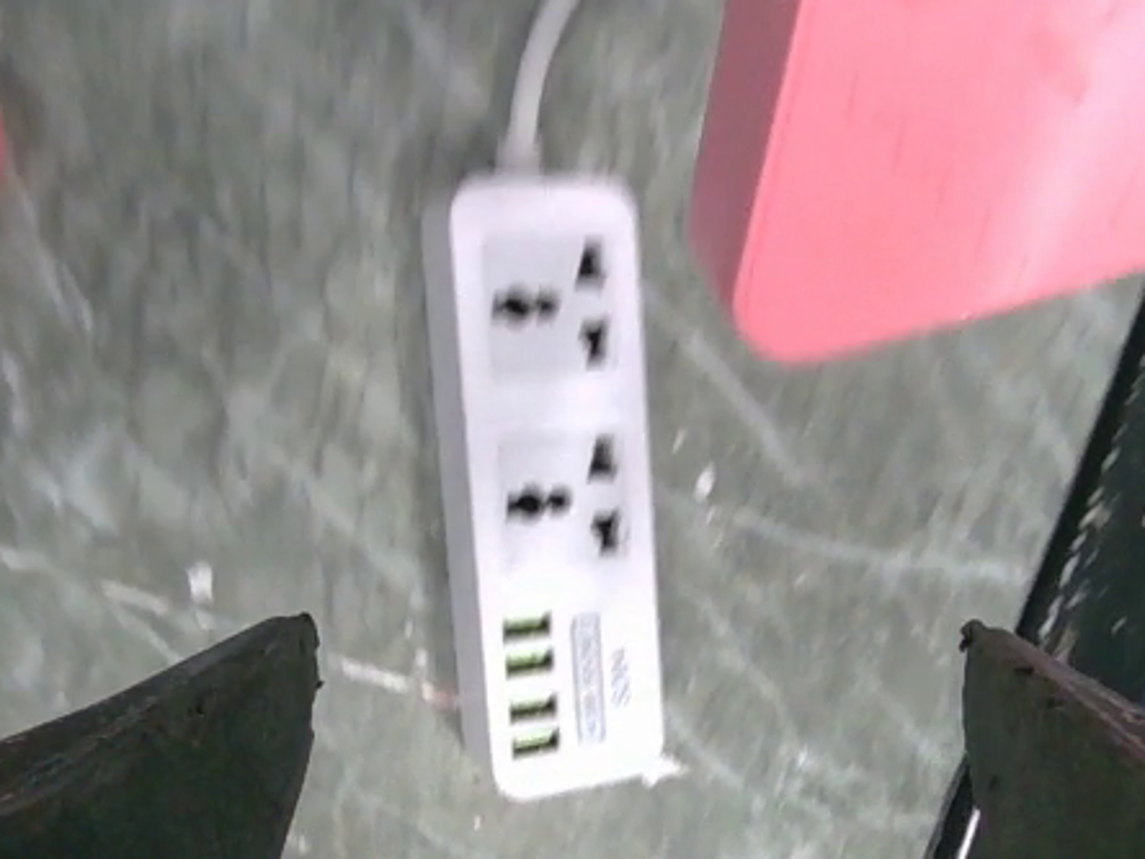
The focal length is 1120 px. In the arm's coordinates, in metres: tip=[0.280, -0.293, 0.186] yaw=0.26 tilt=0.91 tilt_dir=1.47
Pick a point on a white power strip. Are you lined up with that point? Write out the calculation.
White power strip: pixel (535, 300)
Spot straight below the gripper: (402, 543)
Error right in the image ≈ 0.026 m
Error up in the image ≈ 0.063 m
Image right, in the arm's axes = (cos(yaw), sin(yaw)) = (cos(0.26), sin(0.26)) = (0.966, 0.257)
Image up, in the arm's axes = (-sin(yaw), cos(yaw)) = (-0.257, 0.966)
Move = error right × image right + error up × image up = 0.026 × (0.966, 0.257) + 0.063 × (-0.257, 0.966) = (0.009, 0.068) m
New position = tip + move = (0.280, -0.293) + (0.009, 0.068) = (0.289, -0.225) m
Distance to move = √(0.009² + 0.068²) = 0.069 m
Lined up (within 0.02 m)? 0.069 ≥ 0.02, so no
